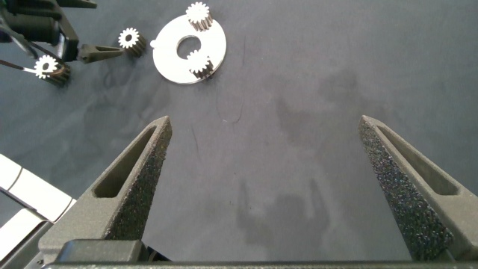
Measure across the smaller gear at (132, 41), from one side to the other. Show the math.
Physical size: about 3.7 cm
Opposite edges: (127, 50), (138, 33)
Apparent size = sqrt((138 - 127)^2 + (50 - 33)^2) = 20 px
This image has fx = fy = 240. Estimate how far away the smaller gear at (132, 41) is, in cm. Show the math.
Depth = focal length * physical size / apparent size = 240 * 3.7 / 20 = 44.4 cm
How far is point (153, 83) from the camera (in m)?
0.443
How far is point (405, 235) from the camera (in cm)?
8.7
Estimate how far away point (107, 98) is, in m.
0.453
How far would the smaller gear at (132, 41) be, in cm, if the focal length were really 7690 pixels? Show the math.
Depth = focal length * physical size / apparent size = 7690 * 3.7 / 20 = 1422.7 cm
